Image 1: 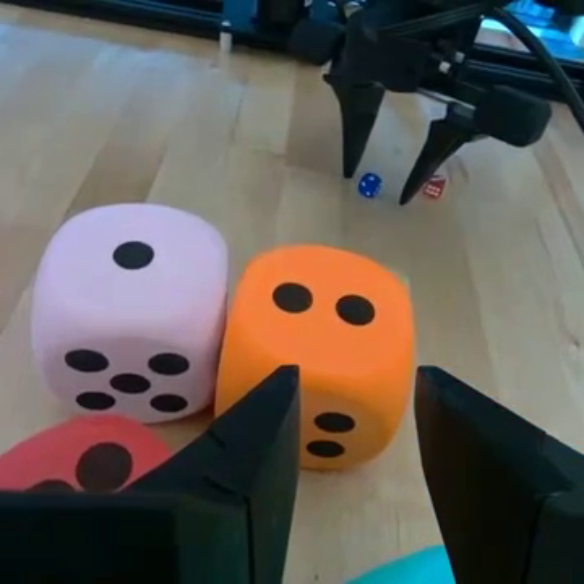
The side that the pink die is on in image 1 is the left.
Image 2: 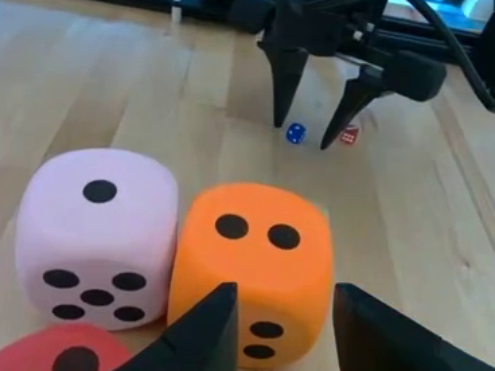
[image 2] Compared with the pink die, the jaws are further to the right in the image.
